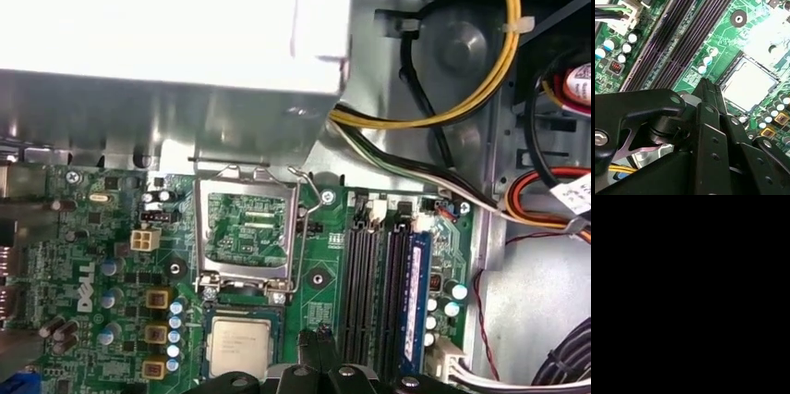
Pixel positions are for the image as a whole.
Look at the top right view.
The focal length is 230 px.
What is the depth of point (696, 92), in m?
0.158
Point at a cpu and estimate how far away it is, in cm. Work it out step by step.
Position in the image: (749, 84)
Edge pixels: (733, 105), (760, 69)
Span in pixels = √((760 - 733)² + (105 - 69)²) = 45 px
Real span ≈ 3.6 cm
Distance from the camera = focal length · real span / span in pixels = 230 · 3.6 / 45 = 18.4 cm
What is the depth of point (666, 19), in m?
0.160
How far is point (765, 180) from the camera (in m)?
0.083
